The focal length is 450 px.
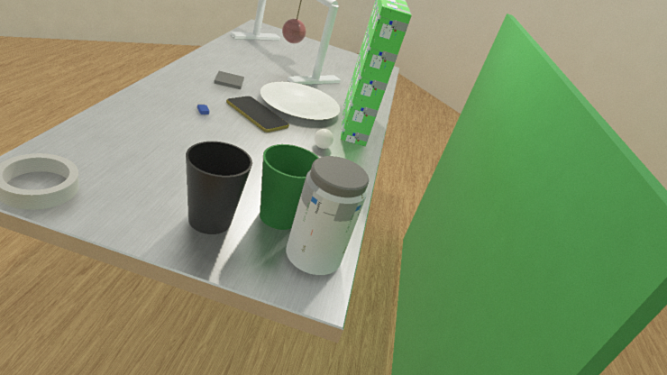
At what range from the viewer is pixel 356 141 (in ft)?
3.200

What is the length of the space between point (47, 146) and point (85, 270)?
0.793 m

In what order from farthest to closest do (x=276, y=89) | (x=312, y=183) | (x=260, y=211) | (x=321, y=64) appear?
(x=321, y=64)
(x=276, y=89)
(x=260, y=211)
(x=312, y=183)

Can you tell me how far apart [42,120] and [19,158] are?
1.551 meters

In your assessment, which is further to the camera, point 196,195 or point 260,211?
point 260,211

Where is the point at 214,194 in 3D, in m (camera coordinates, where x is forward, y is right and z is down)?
(0.581, -0.153, 0.009)

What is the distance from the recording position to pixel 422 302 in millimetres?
1268

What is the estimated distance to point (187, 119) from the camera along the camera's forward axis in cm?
87.3

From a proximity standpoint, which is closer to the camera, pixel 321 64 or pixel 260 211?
pixel 260 211

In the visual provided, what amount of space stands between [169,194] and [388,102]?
72.9 cm

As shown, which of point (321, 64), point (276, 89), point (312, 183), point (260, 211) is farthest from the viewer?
point (321, 64)

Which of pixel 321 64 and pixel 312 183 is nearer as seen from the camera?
pixel 312 183

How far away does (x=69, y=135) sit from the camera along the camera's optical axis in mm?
730

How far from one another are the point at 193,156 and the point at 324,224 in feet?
0.667

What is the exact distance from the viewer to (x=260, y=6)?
132.9 cm

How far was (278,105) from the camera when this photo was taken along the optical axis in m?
1.019

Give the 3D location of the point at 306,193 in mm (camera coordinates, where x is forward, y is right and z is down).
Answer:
(565, -33, 7)

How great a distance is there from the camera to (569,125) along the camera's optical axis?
728mm

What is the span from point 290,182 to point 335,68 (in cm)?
82.5

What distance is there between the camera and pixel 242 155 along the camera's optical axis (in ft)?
2.063

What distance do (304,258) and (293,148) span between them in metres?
0.175

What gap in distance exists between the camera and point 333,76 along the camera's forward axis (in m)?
1.258

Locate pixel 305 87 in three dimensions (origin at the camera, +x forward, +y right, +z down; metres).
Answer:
(1.123, -0.071, -0.249)
